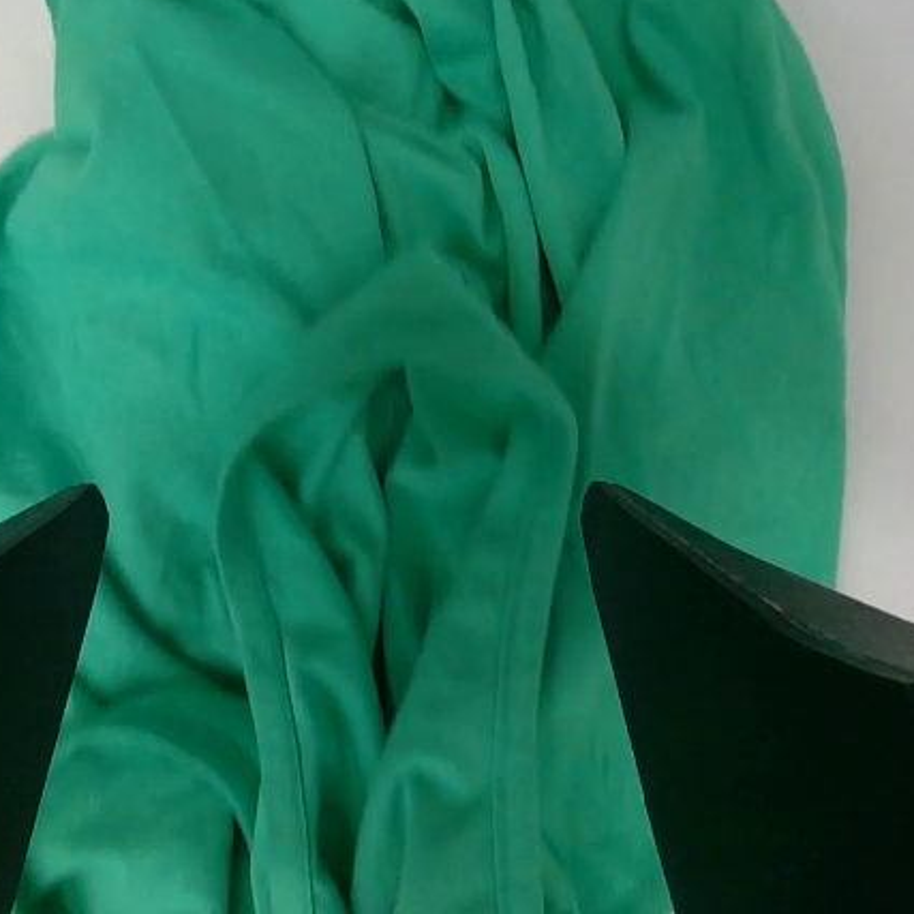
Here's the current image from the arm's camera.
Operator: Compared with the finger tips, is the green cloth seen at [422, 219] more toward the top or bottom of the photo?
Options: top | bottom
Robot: top
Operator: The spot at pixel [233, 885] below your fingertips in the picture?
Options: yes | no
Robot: yes
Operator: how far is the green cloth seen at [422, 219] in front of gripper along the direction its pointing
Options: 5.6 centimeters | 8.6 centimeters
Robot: 8.6 centimeters
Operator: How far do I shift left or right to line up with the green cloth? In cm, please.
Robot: 2.0 centimeters right.
